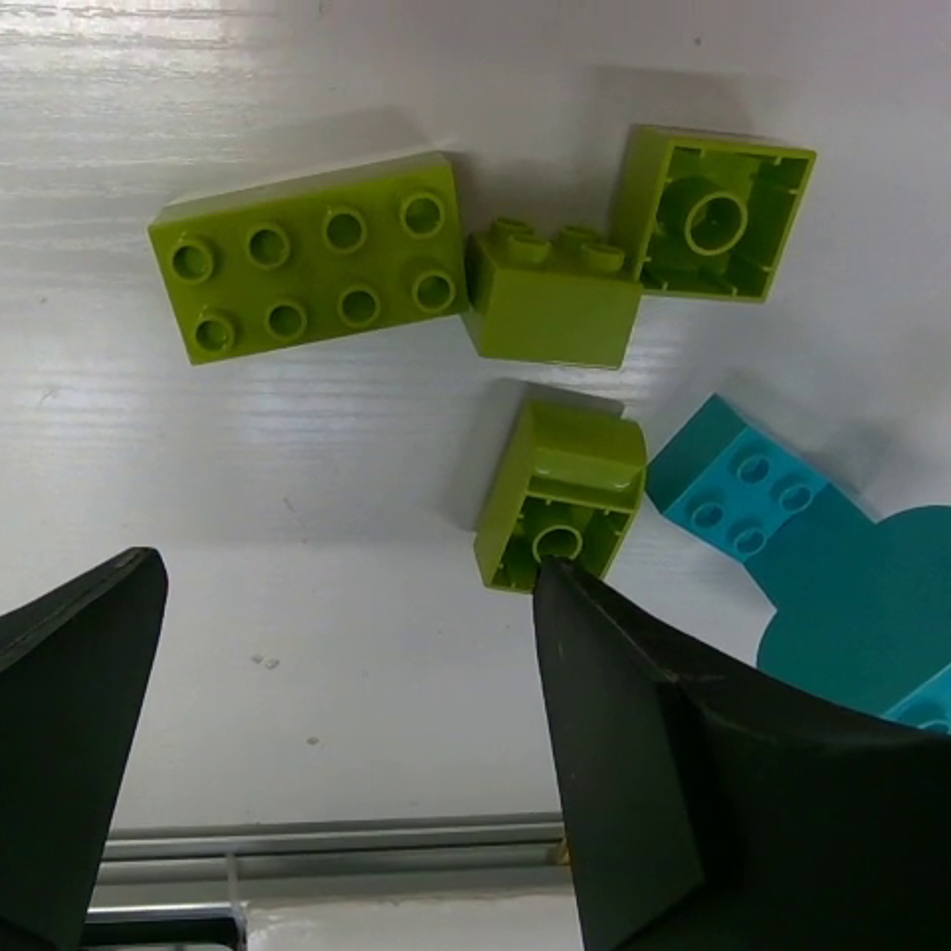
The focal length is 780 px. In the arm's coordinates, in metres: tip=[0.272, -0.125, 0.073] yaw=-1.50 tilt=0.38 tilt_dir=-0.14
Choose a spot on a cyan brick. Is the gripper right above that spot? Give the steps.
Cyan brick: pixel (846, 577)
Where the gripper would land: (328, 428)
Error right in the picture: about 0.121 m
Error up in the picture: about -0.021 m
Picture right, in the arm's axes = (cos(yaw), sin(yaw)) = (cos(-1.50), sin(-1.50)) = (0.071, -0.997)
Picture up, in the arm's axes = (-sin(yaw), cos(yaw)) = (0.997, 0.071)
Move = error right * picture right + error up * picture up = 0.121 * (0.071, -0.997) + (-0.021) * (0.997, 0.071) = (-0.012, -0.122) m
Goal = tip + move = (0.272, -0.125) + (-0.012, -0.122) = (0.260, -0.247) m
Distance to move = sqrt((-0.012)^2 + (-0.122)^2) = 0.123 m
Lined up (within 0.02 m)? 0.123 >= 0.02, so no
